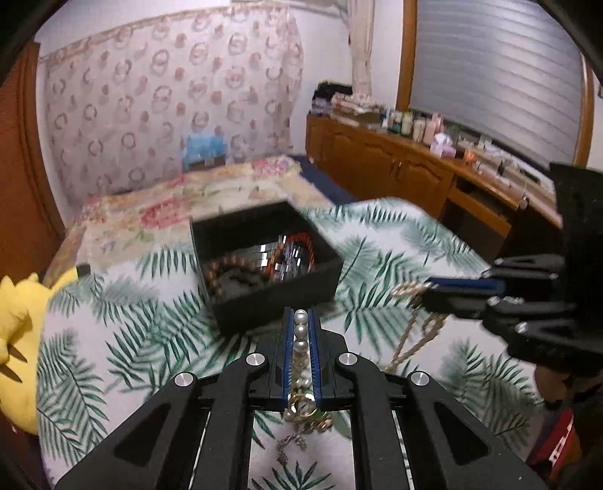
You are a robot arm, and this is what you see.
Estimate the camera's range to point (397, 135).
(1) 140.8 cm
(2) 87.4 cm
1

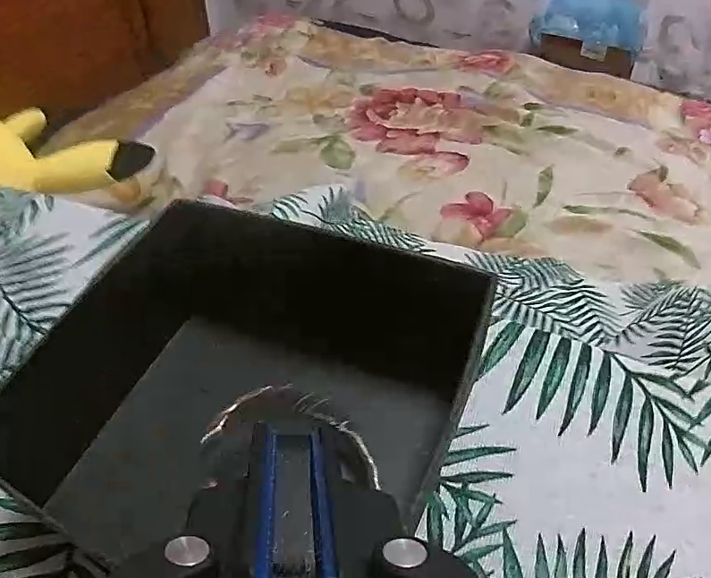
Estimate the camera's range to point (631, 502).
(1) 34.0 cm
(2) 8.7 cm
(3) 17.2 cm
3

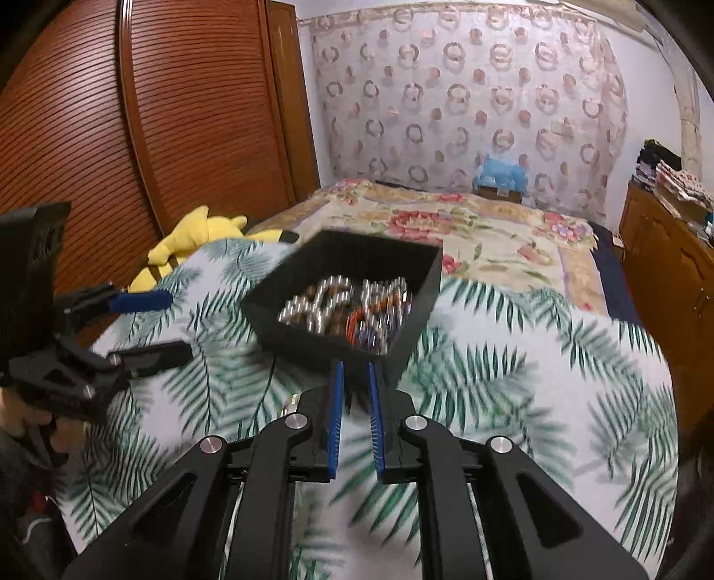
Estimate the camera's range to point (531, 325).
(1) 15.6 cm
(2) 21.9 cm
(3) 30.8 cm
2

